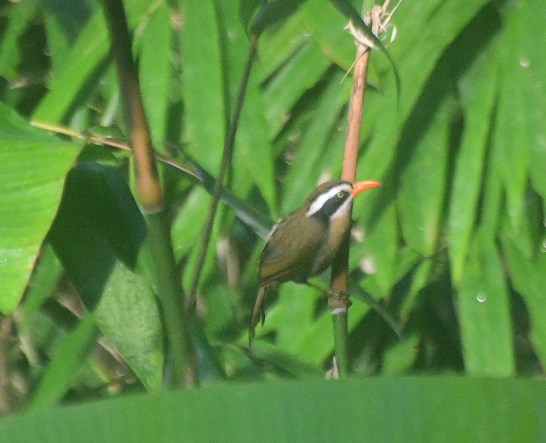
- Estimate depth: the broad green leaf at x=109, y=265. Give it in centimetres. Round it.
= 73
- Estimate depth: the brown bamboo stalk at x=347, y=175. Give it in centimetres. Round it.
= 79
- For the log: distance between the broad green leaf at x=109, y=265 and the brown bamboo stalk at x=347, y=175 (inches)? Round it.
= 8
